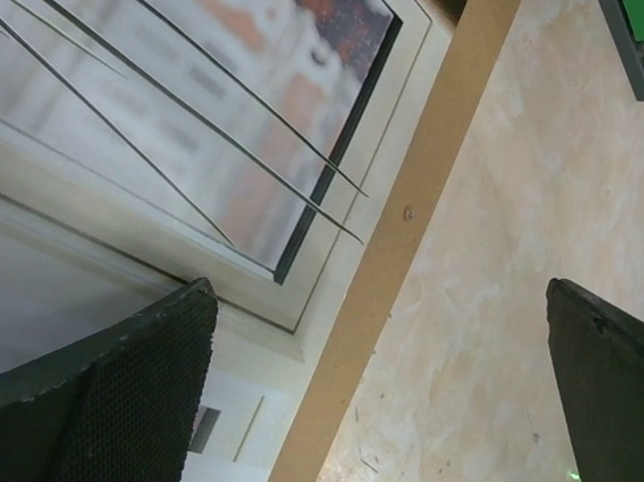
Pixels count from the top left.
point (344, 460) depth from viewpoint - 204 mm
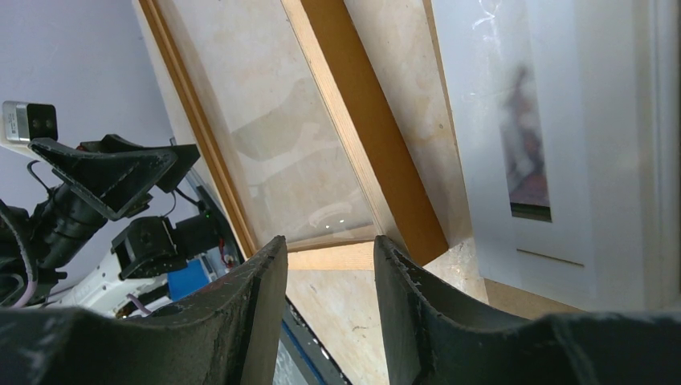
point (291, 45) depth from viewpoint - 195 mm
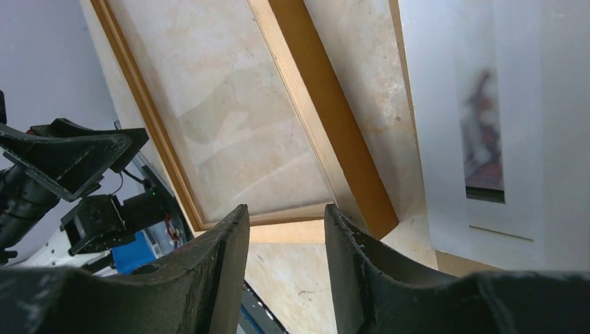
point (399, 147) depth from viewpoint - 130 mm
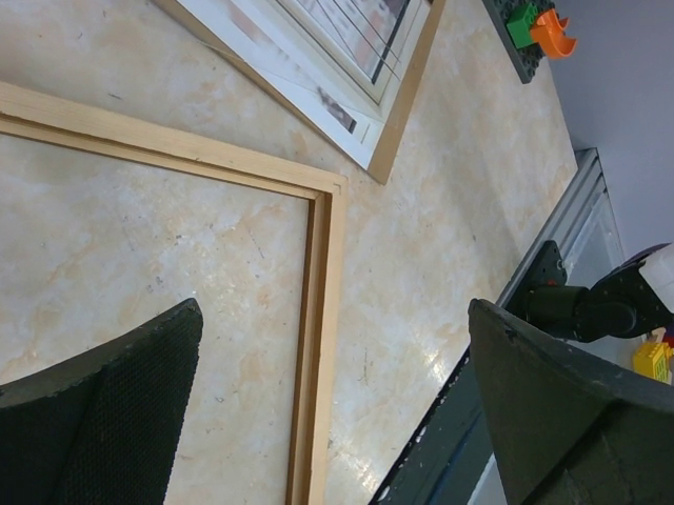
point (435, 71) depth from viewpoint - 437 mm
